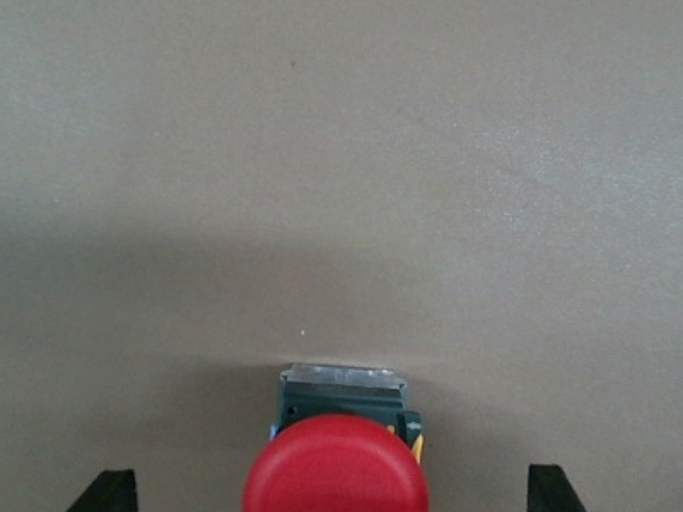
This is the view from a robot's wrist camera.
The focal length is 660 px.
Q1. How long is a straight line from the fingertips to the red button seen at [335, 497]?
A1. Something like 3.0 centimetres.

